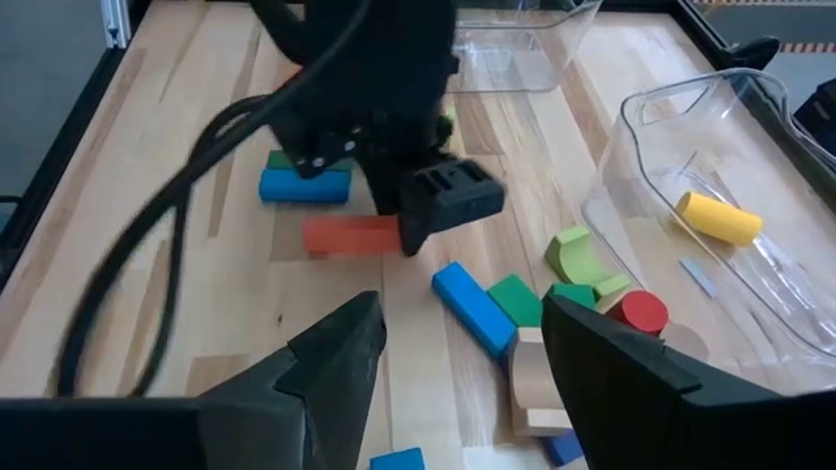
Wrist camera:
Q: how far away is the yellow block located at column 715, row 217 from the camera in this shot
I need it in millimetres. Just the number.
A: 362
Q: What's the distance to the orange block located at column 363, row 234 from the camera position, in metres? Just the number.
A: 0.333
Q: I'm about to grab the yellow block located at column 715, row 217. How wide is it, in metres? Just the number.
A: 0.029
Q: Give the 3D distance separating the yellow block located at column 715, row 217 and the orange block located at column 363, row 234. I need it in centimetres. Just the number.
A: 30.2
